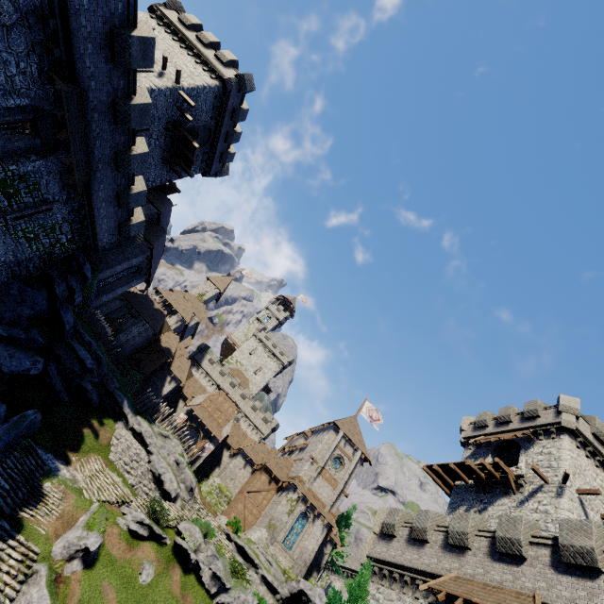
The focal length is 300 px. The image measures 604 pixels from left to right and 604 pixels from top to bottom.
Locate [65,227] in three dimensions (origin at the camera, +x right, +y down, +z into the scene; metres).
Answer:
(-15.03, -4.71, 19.20)

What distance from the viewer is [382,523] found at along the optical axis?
2303 centimetres

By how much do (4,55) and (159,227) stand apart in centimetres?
1916

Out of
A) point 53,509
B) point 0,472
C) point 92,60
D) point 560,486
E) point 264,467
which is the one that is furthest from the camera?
point 264,467

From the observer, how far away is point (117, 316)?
34.5 meters

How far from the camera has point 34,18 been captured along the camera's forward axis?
11.0 m

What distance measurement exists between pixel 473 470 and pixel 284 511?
1940 centimetres

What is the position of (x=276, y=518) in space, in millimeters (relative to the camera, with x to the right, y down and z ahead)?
(-2636, 22827, 31828)

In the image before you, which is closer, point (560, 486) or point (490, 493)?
point (560, 486)

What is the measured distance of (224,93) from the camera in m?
27.6

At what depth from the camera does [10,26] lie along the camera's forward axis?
1077 centimetres

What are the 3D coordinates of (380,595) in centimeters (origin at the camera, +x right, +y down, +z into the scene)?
(494, 1836, 1892)

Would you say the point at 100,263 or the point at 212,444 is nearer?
the point at 100,263

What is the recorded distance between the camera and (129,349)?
34.8m

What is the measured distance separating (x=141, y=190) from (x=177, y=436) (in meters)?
25.3

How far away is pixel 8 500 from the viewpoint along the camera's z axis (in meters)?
16.0

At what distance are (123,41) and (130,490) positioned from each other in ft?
101

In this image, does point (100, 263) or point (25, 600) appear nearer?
point (25, 600)

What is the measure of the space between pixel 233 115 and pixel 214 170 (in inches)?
269

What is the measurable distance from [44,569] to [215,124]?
34544 millimetres

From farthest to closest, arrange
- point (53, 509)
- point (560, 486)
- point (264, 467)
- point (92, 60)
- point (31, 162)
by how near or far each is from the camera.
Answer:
point (264, 467)
point (560, 486)
point (53, 509)
point (31, 162)
point (92, 60)

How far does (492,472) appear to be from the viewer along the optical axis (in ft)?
82.8

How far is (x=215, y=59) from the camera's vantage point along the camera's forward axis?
1086 inches
